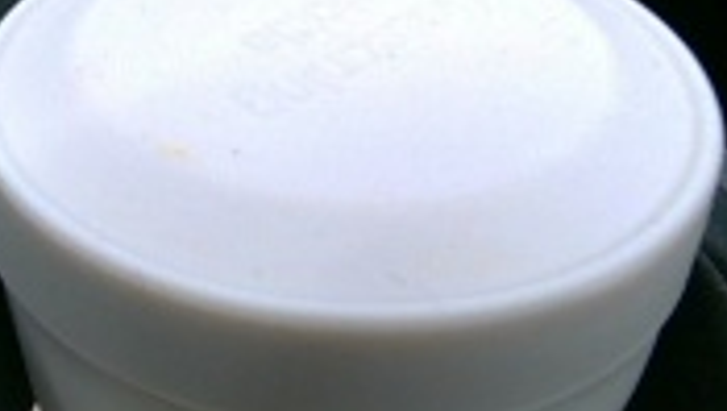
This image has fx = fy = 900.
The distance from the camera to the surface at 529,371 is 6.4 cm.
As the crow flies, the surface at 184,43 to the surface at 600,346 is 4.1 cm.
The distance between the lens and the surface at 130,35 is 7.7 cm.
The distance between the lens and the surface at 184,43 is 7.7 cm.
The picture puts the surface at 691,209 at a depth of 7.0 cm.
The 3D distance between the surface at 691,209 and the surface at 562,238 comes to 1.1 cm.
